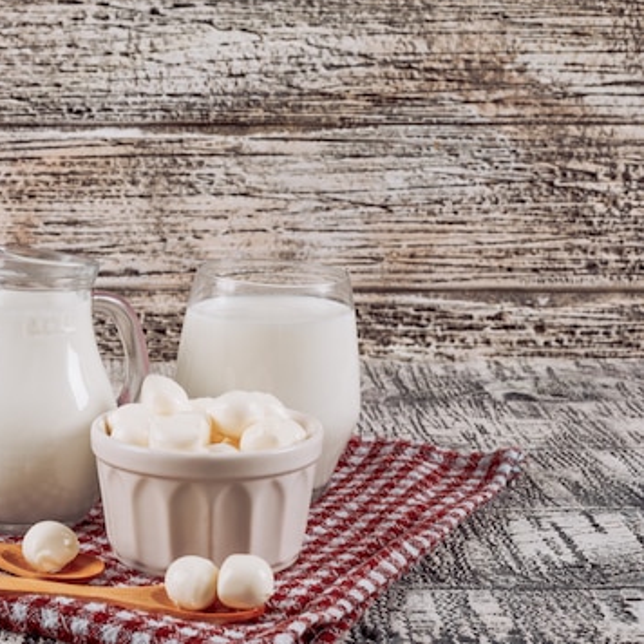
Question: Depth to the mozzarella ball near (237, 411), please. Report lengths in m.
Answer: 0.900 meters.

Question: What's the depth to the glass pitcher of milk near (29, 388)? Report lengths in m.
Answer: 0.940 meters.

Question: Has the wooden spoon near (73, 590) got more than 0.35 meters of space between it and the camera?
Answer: Yep.

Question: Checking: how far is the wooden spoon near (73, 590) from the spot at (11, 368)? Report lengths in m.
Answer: 0.124 meters.

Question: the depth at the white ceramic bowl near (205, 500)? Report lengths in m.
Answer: 0.879 meters.

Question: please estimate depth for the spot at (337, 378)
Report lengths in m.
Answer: 0.997 meters.

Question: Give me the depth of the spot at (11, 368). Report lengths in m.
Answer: 0.942 meters.

